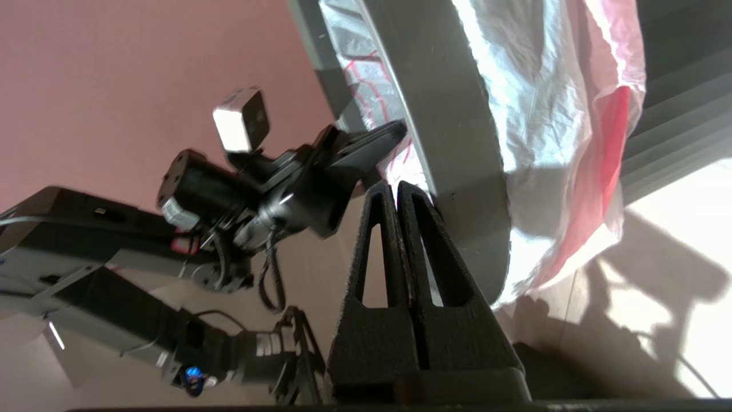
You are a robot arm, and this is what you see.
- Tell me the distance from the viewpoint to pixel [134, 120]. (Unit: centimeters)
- I'd estimate 56.5 centimeters.
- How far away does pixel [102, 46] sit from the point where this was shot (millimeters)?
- 484 millimeters from the camera.
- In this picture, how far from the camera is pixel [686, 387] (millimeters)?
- Pixel [686, 387] sits about 390 millimeters away.
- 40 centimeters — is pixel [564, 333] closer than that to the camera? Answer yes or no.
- no
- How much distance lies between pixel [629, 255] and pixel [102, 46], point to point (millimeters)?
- 704 millimeters or so.
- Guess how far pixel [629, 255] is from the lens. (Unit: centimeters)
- About 40.7 centimeters.
